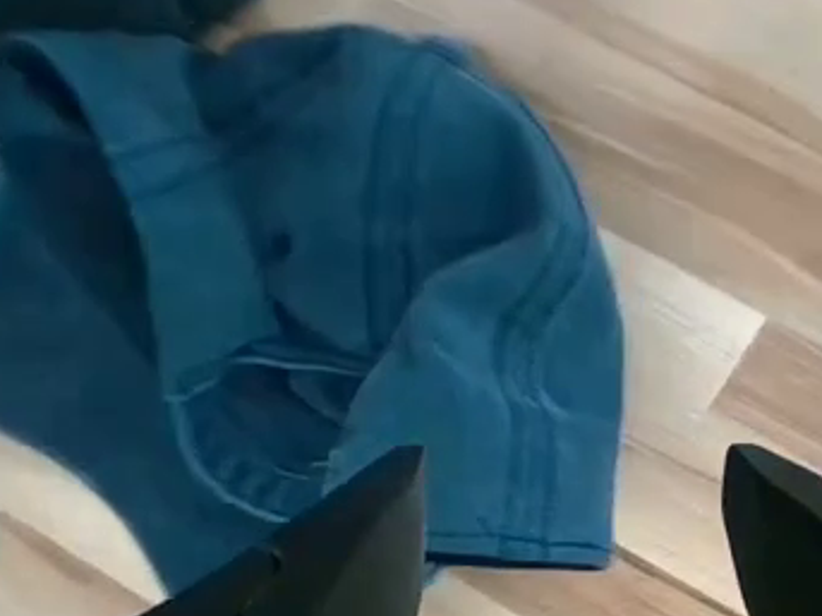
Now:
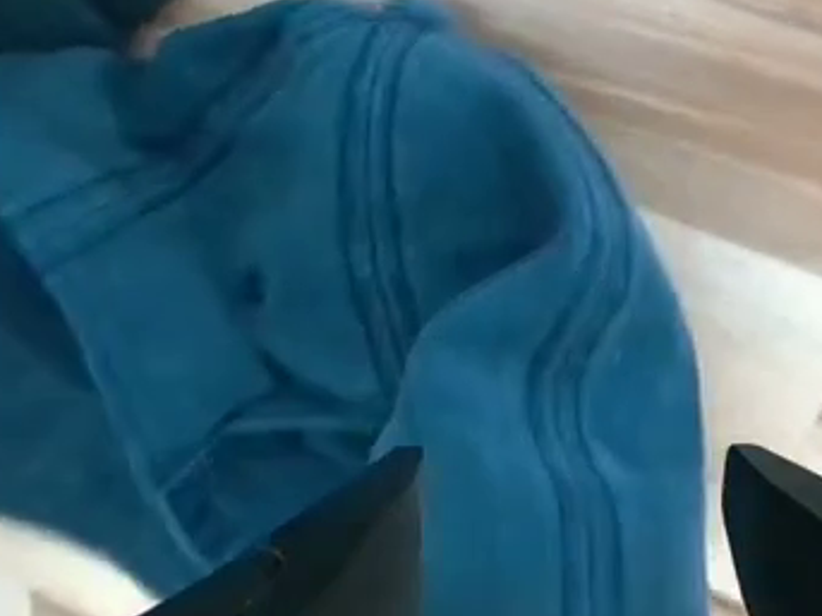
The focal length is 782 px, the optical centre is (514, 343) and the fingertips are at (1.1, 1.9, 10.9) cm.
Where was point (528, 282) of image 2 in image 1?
[508, 257]
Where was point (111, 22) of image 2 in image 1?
[190, 20]
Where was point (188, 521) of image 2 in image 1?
[195, 429]
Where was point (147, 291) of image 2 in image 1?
[200, 232]
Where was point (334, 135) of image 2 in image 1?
[370, 131]
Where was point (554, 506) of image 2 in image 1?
[509, 422]
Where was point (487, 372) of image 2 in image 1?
[468, 322]
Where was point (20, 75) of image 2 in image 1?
[126, 49]
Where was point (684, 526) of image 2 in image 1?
[602, 456]
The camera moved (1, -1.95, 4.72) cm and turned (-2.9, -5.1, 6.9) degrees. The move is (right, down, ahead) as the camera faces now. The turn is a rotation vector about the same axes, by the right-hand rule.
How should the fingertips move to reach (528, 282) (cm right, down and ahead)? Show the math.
In image 1: (508, 257)
Lens distortion: small
With the camera's turn undone = (508, 257) rotated by (2.9, 5.1, -6.9) degrees = (565, 214)
Disparity in y = 214 - 282 = -68 px
Pixels from centre = 214 - 343 = -129 px
Depth = (focal length * move down - pixels from centre * move ahead) / disparity = (782 * (-1.95) - (-129) * 4.72) / (-68) = (-1524.9 - (-608.88)) / (-68) = -916.02 / (-68) = 13.5 cm
Right of the camera = (x - centre x) * depth / focal length = (528 - 514) * 13.5 / 782 = 0.2 cm
Down from the camera = (y - centre y) * depth / focal length = (282 - 343) * 13.5 / 782 = -1.1 cm
Offset = (right, down, depth) - fingertips = (0.2, -1.1, 13.5) - (1.1, 1.9, 10.9) = (-0.9, -3.0, 2.6) cm
Is that point where the fingertips would close? no
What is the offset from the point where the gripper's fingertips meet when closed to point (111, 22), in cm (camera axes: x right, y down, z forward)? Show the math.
In image 1: (190, 20)
Lens distortion: small
With the camera's turn undone = (190, 20) rotated by (2.9, 5.1, -6.9) degrees = (225, 22)
Disparity in x = 225 - 111 = 114 px
Pixels from centre = 225 - 514 = -289 px
Depth = (focal length * move right - pixels from centre * move ahead) / disparity = (782 * 1 - (-289) * 4.72) / 114 = (782 - (-1364.08)) / 114 = 2146.08 / 114 = 18.8 cm
Right of the camera = (x - centre x) * depth / focal length = (111 - 514) * 18.8 / 782 = -9.7 cm
Down from the camera = (y - centre y) * depth / focal length = (22 - 343) * 18.8 / 782 = -7.7 cm
Offset = (right, down, depth) - fingertips = (-9.7, -7.7, 18.8) - (1.1, 1.9, 10.9) = (-10.8, -9.6, 7.9) cm
Is that point where the fingertips would close? no
